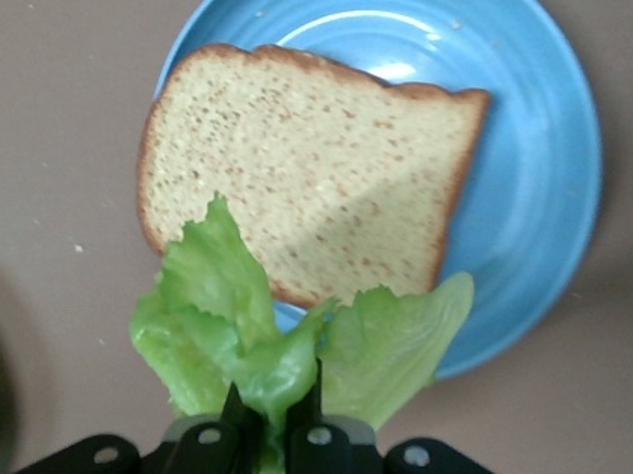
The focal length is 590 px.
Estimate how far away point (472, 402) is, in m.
0.283
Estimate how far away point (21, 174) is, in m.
0.345
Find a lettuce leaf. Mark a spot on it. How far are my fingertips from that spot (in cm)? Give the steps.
Where the fingertips would meet: at (282, 394), depth ≈ 16.4 cm
Lettuce leaf: at (204, 329), depth ≈ 13.9 cm
Ahead = object depth - fingertip depth = 13.9 - 16.4 = -2.5 cm
Right of the fingertips ≈ -1.7 cm
Down from the fingertips ≈ -2.5 cm
Distance = sqrt(ahead^2 + right^2 + down^2) = sqrt((-2.5)^2 + (-1.7)^2 + (-2.5)^2) = 3.9 cm
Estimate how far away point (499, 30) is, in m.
0.239
